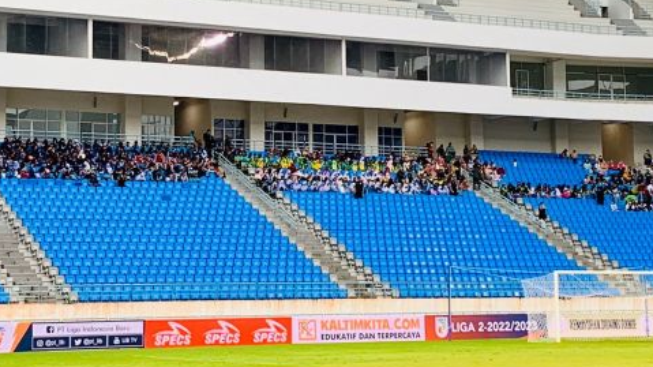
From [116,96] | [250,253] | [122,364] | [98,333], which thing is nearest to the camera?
[122,364]

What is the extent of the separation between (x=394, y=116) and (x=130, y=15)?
15.8 m

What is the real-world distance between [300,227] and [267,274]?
208 inches

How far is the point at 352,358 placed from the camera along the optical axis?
2883 centimetres

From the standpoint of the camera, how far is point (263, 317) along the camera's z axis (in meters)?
36.4

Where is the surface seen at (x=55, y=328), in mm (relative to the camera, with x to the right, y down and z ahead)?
(-7313, 3896, 33751)

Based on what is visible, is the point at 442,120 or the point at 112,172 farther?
the point at 442,120

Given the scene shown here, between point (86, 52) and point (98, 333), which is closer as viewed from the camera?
point (98, 333)

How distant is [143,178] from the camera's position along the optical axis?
161 ft

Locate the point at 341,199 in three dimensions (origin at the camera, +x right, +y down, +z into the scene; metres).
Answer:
(0.61, 0.67, 51.15)

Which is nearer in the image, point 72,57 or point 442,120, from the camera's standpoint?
point 72,57

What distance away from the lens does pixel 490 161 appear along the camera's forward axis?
6000 cm

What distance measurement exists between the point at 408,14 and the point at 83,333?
2924 cm

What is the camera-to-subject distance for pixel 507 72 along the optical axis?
5952cm

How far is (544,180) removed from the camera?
193 feet

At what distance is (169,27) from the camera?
52.8 m

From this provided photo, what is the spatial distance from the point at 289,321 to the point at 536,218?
63.3 ft

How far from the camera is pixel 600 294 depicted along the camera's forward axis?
39566 mm

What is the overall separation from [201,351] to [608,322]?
43.4ft

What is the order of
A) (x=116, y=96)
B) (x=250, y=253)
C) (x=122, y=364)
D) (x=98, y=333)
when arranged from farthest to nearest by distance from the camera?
1. (x=116, y=96)
2. (x=250, y=253)
3. (x=98, y=333)
4. (x=122, y=364)

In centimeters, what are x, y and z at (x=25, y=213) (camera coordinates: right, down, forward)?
(-1044, 104, 4345)

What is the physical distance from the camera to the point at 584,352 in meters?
30.5

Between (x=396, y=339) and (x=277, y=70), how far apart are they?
1978cm
